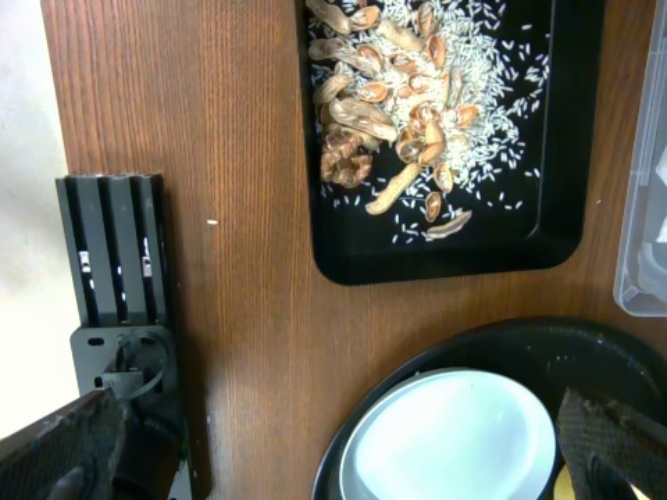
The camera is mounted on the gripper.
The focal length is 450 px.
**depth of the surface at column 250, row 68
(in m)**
0.294 meters

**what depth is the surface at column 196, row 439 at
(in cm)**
37.0 centimeters

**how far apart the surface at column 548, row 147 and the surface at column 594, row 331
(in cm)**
15.4 centimeters

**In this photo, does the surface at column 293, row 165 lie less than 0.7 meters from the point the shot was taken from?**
yes

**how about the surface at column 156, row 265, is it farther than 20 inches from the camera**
no

